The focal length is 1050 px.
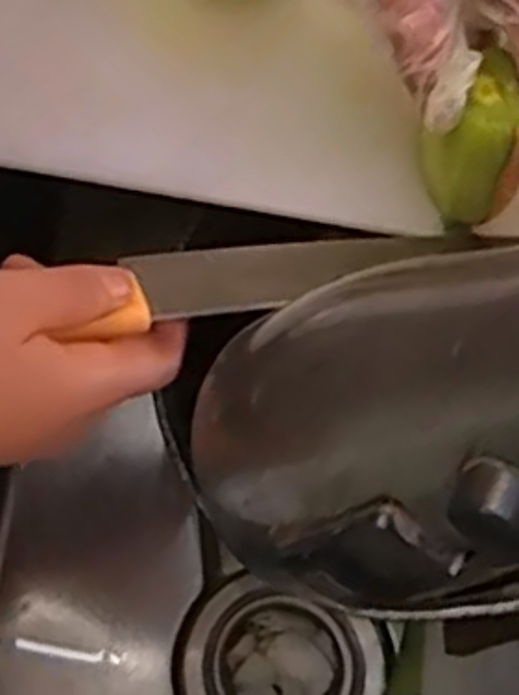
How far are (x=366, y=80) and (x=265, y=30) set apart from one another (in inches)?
1.89

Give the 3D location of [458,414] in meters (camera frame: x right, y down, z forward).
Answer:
(0.022, 0.007, 0.118)

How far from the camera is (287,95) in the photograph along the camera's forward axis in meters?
0.440

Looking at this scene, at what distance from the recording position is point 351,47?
44.1 centimetres

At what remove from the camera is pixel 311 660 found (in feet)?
2.015

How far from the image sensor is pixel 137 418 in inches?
28.07

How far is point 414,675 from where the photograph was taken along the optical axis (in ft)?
1.850

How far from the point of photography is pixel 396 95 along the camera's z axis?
0.438 m

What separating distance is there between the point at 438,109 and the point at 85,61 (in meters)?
0.157

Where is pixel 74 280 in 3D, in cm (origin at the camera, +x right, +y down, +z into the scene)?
(-6.0, -2.2, 33.8)

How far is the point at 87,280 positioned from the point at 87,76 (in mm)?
133

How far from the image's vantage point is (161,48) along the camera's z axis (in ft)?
1.455

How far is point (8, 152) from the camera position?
423mm

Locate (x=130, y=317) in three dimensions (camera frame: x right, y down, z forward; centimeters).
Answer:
(-4.5, -1.1, 35.9)

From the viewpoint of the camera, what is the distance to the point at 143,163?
429mm

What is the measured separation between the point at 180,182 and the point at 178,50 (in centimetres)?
6.0
